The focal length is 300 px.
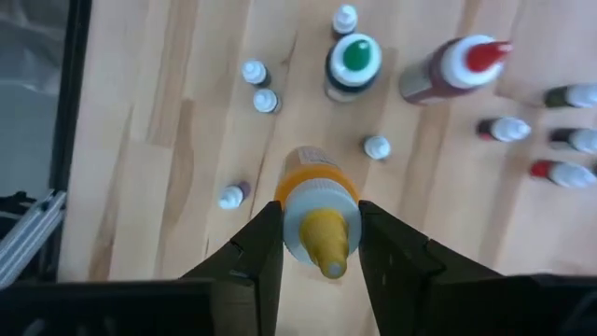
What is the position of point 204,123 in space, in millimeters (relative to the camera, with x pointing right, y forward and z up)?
(-82, 272, 39)

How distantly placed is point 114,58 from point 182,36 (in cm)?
6.5

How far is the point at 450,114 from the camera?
0.26m

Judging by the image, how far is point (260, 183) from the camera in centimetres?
27.6

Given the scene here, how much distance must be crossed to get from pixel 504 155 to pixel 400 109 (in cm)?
9.7

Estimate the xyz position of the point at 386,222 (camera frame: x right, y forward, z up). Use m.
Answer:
(0.027, 0.089, -0.016)

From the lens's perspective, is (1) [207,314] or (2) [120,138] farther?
(2) [120,138]

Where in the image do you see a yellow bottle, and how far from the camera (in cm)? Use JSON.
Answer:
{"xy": [317, 217], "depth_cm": 9.4}

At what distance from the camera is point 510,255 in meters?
0.27

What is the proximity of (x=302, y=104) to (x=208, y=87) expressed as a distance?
0.09 meters

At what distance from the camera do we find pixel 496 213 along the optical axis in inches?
10.39

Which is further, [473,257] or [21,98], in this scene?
[21,98]

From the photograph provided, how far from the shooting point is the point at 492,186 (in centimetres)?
26.2

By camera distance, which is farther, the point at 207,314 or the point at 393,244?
the point at 393,244

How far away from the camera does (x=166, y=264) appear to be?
0.936 ft

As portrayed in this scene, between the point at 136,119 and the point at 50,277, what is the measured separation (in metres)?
0.18

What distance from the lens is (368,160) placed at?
26.8 cm

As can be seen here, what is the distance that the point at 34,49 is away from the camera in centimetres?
28.7
